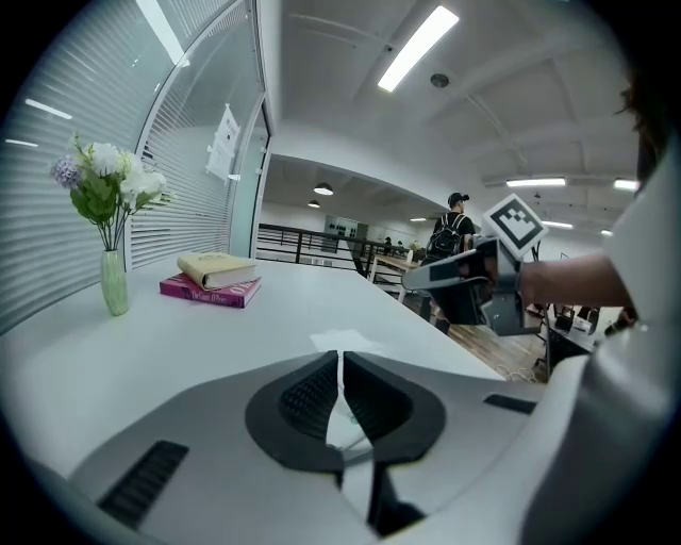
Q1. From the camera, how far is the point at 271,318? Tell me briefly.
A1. Estimated at 0.32 m.

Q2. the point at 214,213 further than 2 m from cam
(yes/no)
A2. no

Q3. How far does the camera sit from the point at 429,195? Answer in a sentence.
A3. That's 2.92 m.

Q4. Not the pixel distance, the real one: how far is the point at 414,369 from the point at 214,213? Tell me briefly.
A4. Best guess: 1.39 m.

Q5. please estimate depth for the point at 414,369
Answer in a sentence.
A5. It's 0.07 m away.

